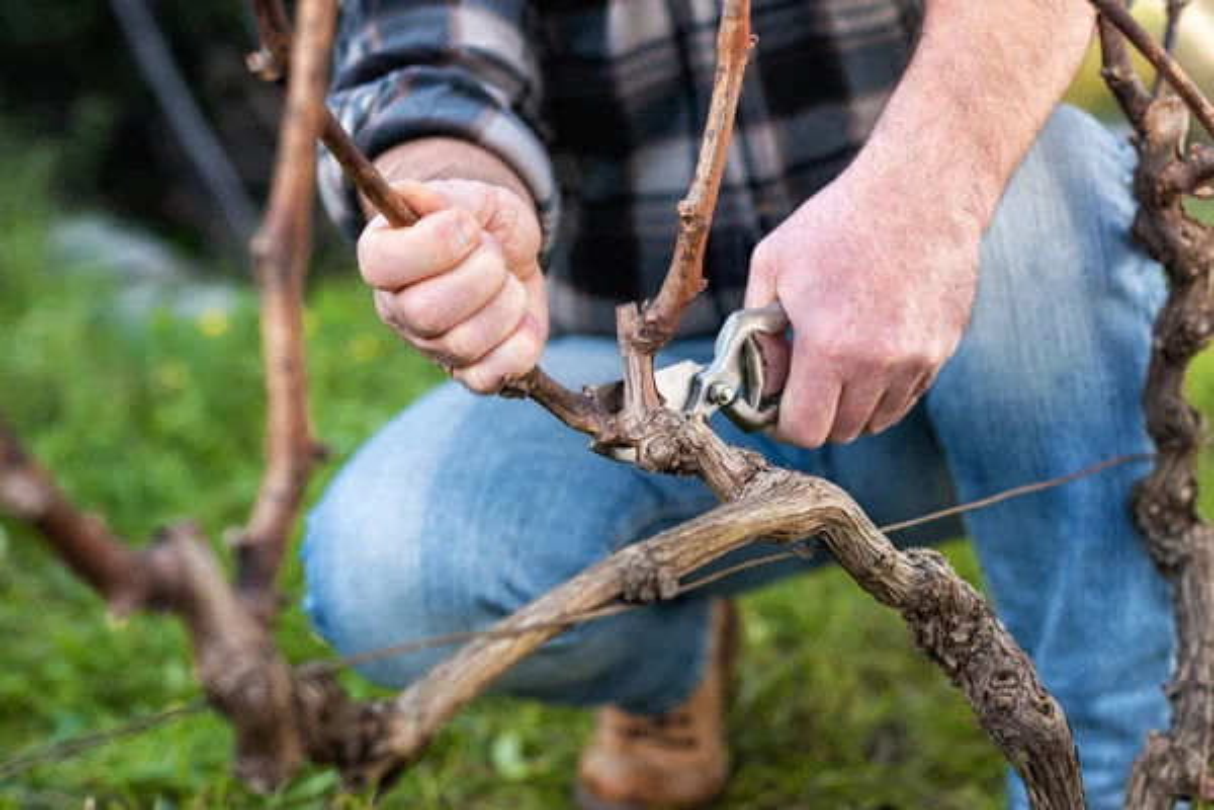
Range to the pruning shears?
853 millimetres

